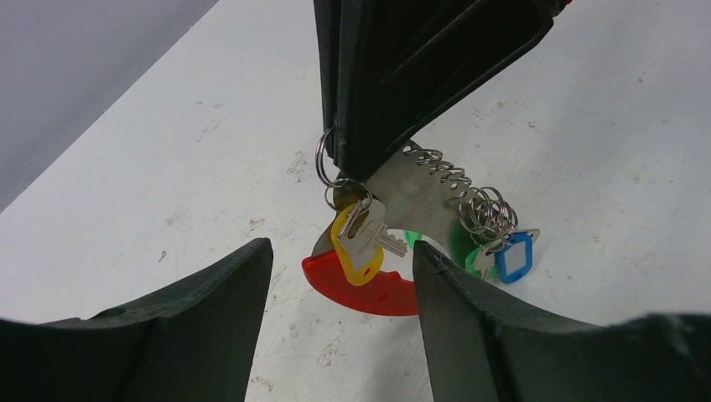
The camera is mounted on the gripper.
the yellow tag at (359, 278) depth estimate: 17.0cm.
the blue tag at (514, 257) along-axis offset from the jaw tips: 3.4cm.
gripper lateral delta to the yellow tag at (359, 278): Right by 0.8cm.
